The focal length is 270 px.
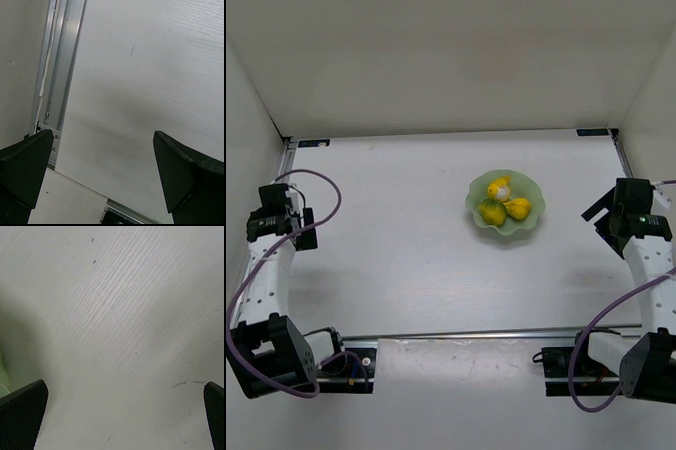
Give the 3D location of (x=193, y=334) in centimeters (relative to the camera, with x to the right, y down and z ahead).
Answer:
(8.4, -0.3, 26.9)

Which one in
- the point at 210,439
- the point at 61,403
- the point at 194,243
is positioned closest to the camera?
the point at 194,243

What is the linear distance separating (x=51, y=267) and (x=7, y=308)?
0.078 meters

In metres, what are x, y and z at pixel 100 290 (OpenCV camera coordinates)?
(-0.012, -0.051, 0.294)

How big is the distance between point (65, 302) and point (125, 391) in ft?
0.402

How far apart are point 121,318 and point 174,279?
6.9 cm

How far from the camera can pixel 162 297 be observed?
27.3 cm

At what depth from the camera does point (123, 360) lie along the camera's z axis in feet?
0.981

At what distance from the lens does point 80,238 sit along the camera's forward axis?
0.961 feet

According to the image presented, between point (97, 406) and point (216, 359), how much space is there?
150mm

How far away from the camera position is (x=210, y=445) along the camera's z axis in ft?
0.926

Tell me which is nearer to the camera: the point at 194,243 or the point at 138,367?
the point at 194,243

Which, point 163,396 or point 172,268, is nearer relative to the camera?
point 172,268

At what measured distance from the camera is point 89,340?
308 mm

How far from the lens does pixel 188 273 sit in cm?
26.1

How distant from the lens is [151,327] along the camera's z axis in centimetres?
28.2

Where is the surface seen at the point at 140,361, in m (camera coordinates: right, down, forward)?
(0.031, 0.026, 0.293)

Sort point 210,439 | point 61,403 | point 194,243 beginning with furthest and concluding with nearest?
point 61,403
point 210,439
point 194,243

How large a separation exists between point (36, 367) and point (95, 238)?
0.550 feet

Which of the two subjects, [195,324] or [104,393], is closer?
[195,324]

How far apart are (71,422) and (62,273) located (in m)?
0.181

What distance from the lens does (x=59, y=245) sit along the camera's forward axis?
0.302m

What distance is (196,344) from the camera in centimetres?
26.9
